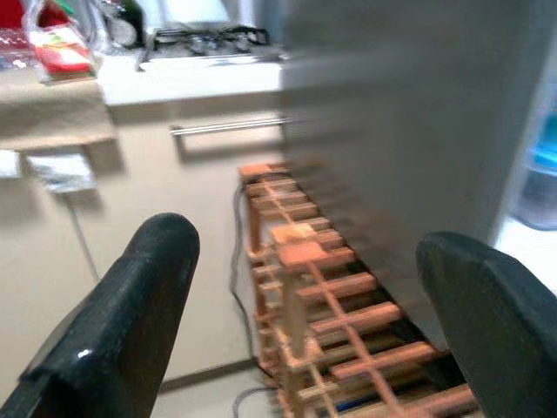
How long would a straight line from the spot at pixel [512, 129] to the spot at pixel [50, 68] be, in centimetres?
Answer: 54.8
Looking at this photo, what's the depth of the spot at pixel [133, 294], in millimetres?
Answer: 64
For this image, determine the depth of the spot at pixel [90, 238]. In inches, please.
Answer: 24.4
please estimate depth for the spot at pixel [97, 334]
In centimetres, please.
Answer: 5.6
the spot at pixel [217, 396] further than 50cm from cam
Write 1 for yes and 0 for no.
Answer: 1
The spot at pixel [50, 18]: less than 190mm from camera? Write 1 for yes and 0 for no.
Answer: 0
